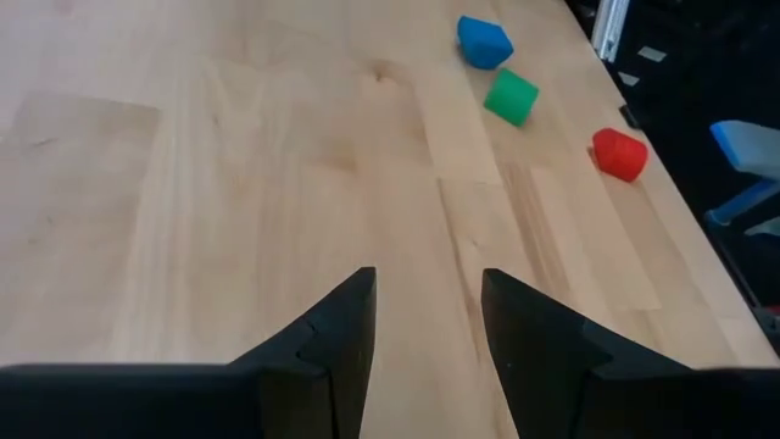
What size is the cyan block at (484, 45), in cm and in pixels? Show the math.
Physical size ≈ 4.1 cm
Edges: (459, 38), (512, 53)
Apparent size = √((512 - 459)² + (53 - 38)²) = 55 px
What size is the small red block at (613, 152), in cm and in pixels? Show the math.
Physical size ≈ 3.8 cm
Edges: (594, 144), (644, 166)
Apparent size = √((644 - 594)² + (166 - 144)²) = 55 px
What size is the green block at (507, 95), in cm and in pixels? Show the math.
Physical size ≈ 3.1 cm
Edges: (492, 86), (531, 109)
Apparent size = √((531 - 492)² + (109 - 86)²) = 45 px
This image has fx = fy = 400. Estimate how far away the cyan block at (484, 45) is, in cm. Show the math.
Distance from the camera = focal length × physical size / apparent size = 400 × 4.1 / 55 = 29.8 cm
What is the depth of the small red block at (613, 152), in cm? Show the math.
Distance from the camera = focal length × physical size / apparent size = 400 × 3.8 / 55 = 27.6 cm
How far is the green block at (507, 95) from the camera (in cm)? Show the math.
Distance from the camera = focal length × physical size / apparent size = 400 × 3.1 / 45 = 27.6 cm
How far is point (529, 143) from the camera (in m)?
0.277
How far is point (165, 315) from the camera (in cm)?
13.8
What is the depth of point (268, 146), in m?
0.193
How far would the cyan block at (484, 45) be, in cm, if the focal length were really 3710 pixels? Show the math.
Distance from the camera = focal length × physical size / apparent size = 3710 × 4.1 / 55 = 276.6 cm
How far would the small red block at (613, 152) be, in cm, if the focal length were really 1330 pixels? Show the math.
Distance from the camera = focal length × physical size / apparent size = 1330 × 3.8 / 55 = 91.9 cm
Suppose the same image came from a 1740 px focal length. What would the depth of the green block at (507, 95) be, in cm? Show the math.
Distance from the camera = focal length × physical size / apparent size = 1740 × 3.1 / 45 = 119.9 cm
